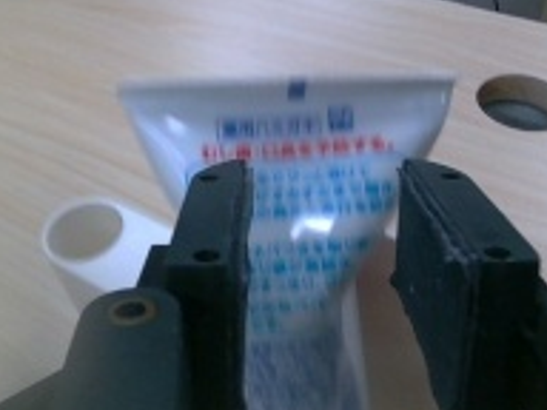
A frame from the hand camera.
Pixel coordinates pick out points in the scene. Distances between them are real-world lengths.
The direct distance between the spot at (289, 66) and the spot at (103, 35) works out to 13 centimetres.
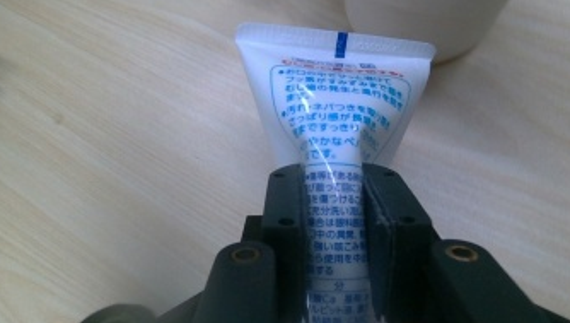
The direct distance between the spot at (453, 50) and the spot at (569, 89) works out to 5 centimetres.
